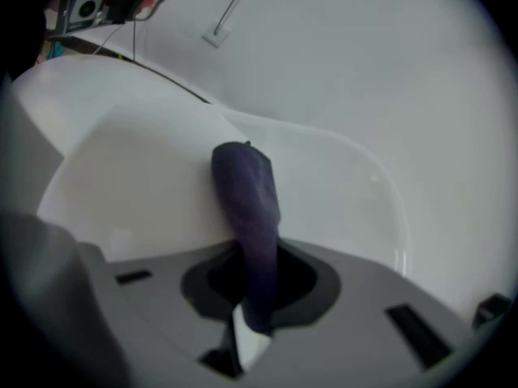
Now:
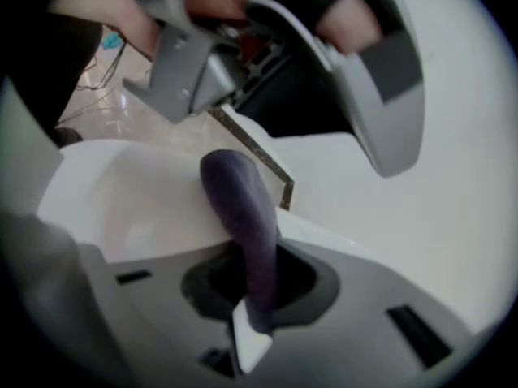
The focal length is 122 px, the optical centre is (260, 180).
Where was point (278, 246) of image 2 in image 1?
on the gripper
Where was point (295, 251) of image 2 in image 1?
on the gripper
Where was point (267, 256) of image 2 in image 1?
on the gripper
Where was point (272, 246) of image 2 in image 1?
on the gripper
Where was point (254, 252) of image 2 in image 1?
on the gripper
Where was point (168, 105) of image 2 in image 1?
moved
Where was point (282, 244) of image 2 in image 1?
on the gripper
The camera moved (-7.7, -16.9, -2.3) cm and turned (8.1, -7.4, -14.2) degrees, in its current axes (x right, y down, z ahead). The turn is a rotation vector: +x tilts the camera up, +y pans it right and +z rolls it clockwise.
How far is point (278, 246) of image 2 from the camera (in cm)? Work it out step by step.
In image 1: it moves with the camera, so can't triangulate
Depth ≈ 7.1 cm
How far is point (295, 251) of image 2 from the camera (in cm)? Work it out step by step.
In image 1: it moves with the camera, so can't triangulate
Depth ≈ 6.0 cm
